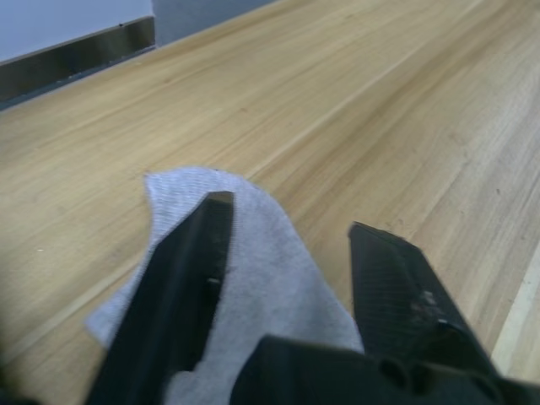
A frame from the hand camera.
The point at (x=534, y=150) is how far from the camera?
7.6 in.

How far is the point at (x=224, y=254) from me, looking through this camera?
3.0 in.

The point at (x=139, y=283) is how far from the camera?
2.5 in.

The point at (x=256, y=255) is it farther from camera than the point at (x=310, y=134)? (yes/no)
No.

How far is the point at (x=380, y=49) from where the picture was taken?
9.3 in.

